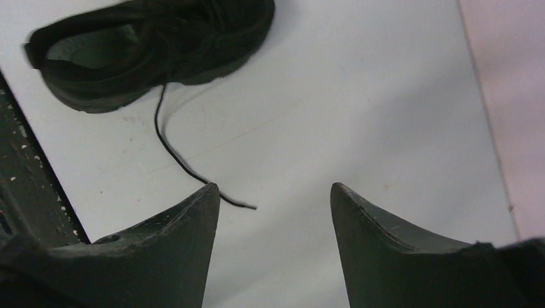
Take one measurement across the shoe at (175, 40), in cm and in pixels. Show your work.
Physical size: about 25.9 cm
Opposite edges: (43, 77), (273, 14)
Size in the image = sqrt((273 - 43)^2 + (77 - 14)^2) = 238 px
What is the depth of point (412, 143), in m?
0.492
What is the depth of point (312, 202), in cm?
43.6
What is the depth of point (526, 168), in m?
0.532
